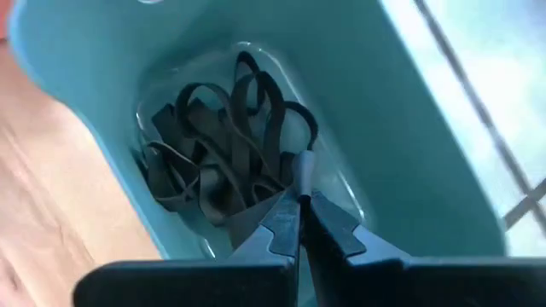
**The spot at <263, 145> — depth? Reply in plain English.**
In camera coordinates, the spot at <263, 145> has a depth of 22.5 cm.

**The spot at <136, 218> — depth? Reply in plain English.**
In camera coordinates, the spot at <136, 218> has a depth of 22.4 cm.

**The spot at <339, 180> — depth? Reply in plain English.**
In camera coordinates, the spot at <339, 180> has a depth of 26.9 cm.

